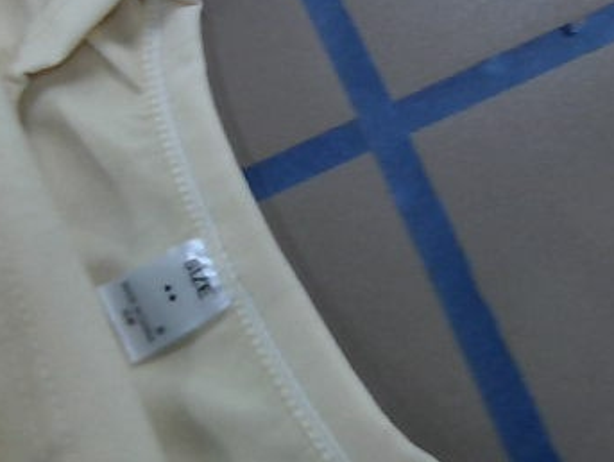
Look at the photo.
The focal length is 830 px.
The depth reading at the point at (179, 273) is 20.1 centimeters.
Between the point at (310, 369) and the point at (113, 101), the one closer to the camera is the point at (310, 369).
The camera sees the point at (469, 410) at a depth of 17.5 centimeters.
